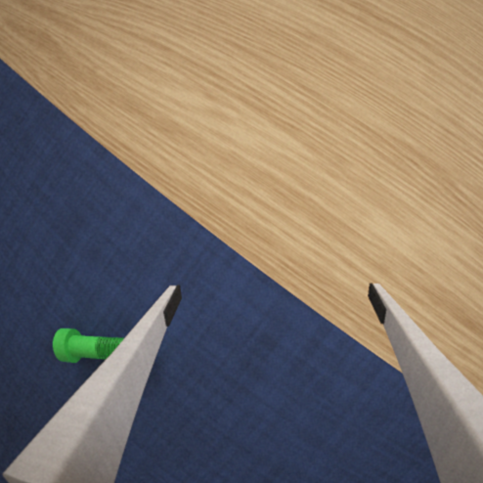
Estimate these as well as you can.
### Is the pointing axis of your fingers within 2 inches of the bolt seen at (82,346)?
No

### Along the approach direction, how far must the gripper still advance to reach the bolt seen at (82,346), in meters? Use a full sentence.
The approach-axis offset between the TCP and the bolt seen at (82,346) is 0.013 meters.

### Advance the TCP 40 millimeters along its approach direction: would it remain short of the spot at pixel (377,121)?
Yes

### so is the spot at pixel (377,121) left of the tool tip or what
No

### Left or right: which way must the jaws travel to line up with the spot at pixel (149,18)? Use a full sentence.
To reach the spot at pixel (149,18), the hand has to go left.

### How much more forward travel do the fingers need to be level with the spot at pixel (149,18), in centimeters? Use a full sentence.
The remaining forward travel before the fingers are even with the spot at pixel (149,18) is 11.7 centimeters.

